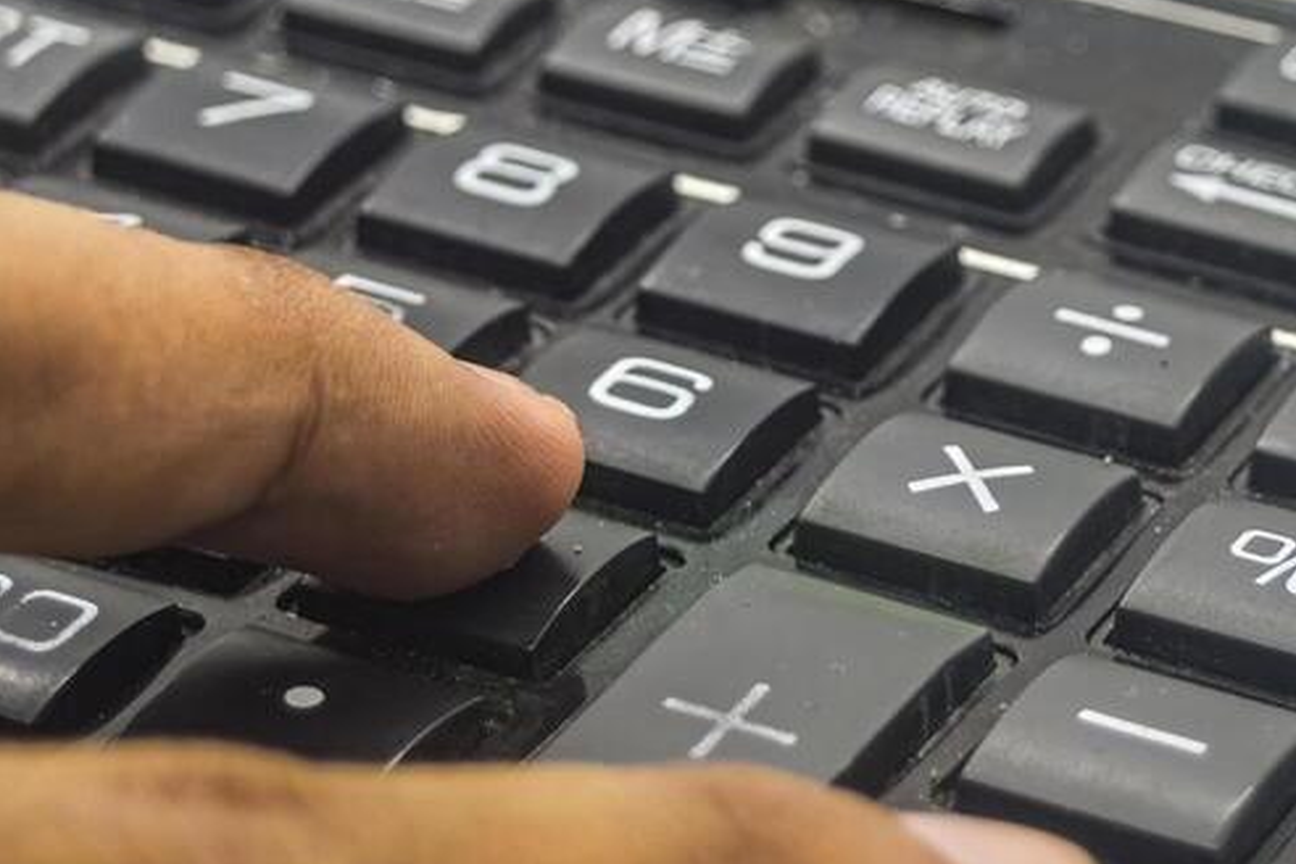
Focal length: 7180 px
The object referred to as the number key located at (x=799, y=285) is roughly 0.8 inches long.
